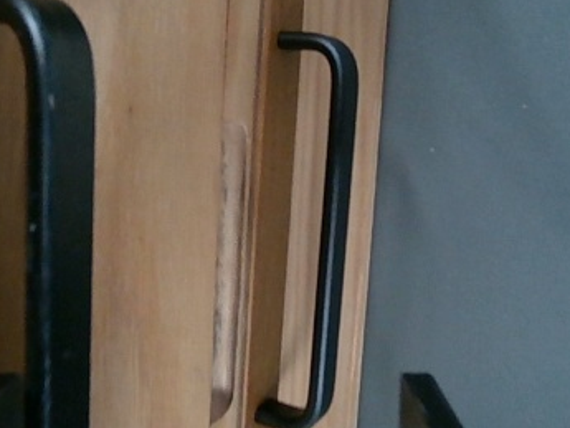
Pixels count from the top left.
depth check: the identical handle at (x=332, y=232) vs the black bar handle at (x=58, y=266), which is farther
Tell me briefly. Answer: My answer is the identical handle.
So which is further, pixel (x=4, y=63) or pixel (x=194, y=390)? Tell me briefly. Answer: Probably pixel (x=194, y=390).
Range to pixel (x=174, y=202)? Report lengths in m. Tell me briefly. Answer: Somewhere near 0.218 metres.
Straight-line distance, the identical handle at (x=332, y=232) to pixel (x=283, y=192)? Report lengths in m. Tell me briefly. Answer: About 0.028 metres, straight-line.
closer to camera: pixel (x=422, y=167) or pixel (x=283, y=192)? Tell me briefly. Answer: Pixel (x=283, y=192), it seems.
